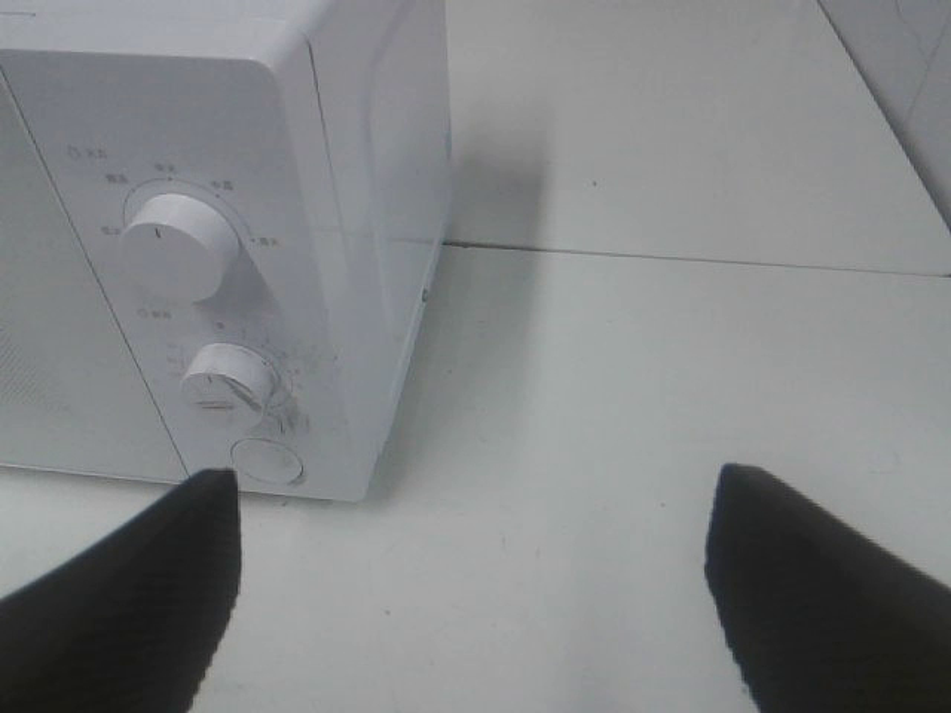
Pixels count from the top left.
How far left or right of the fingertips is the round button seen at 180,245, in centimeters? Estimate: 9.8 centimeters to the left.
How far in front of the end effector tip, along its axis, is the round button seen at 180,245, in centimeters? 15.0 centimeters forward.
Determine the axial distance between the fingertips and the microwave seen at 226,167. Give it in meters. That'd be 0.155 meters.
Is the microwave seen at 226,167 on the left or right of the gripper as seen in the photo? Easy: left.
